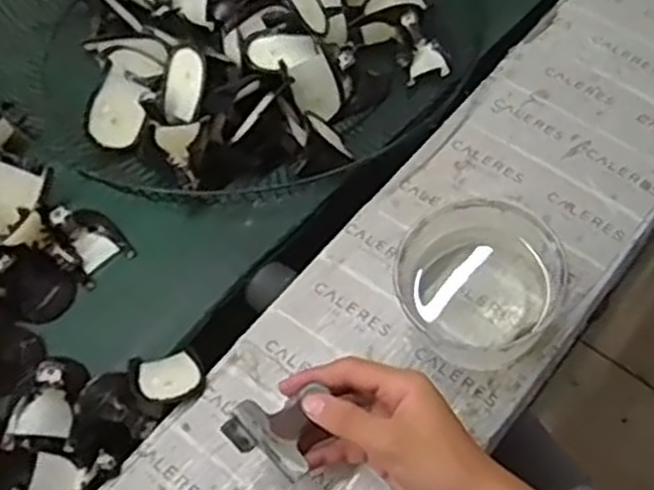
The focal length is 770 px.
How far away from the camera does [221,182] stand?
0.662m

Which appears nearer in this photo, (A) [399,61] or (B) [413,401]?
(B) [413,401]

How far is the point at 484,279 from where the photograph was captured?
0.563 m

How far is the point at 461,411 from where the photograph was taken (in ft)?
1.750

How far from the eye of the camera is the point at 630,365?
135.5 cm

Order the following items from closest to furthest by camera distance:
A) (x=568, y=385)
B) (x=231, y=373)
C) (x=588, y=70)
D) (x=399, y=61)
(x=231, y=373)
(x=588, y=70)
(x=399, y=61)
(x=568, y=385)

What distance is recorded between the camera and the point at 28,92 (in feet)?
2.491

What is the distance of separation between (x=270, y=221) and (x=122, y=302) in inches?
5.18

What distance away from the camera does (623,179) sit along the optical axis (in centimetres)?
59.9

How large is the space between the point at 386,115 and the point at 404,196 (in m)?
0.121

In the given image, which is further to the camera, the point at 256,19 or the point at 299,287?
the point at 256,19

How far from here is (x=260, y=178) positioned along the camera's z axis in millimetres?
684

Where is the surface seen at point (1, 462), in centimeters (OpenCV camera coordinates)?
(-21.7, 15.0, 57.3)

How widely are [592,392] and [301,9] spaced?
3.128 feet

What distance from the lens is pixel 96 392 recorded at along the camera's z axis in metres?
0.596

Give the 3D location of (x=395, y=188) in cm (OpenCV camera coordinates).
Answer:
(5.7, -4.6, 62.8)

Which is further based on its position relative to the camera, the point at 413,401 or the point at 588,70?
the point at 588,70

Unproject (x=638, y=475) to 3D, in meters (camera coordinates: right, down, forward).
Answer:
(0.540, 0.404, 1.251)

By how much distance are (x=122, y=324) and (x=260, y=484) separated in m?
0.184

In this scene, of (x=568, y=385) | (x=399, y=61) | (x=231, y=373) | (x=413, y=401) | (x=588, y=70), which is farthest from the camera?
(x=568, y=385)

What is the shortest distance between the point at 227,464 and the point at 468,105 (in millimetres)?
351

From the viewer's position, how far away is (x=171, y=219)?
2.224 ft

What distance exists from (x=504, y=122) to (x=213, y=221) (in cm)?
26.0
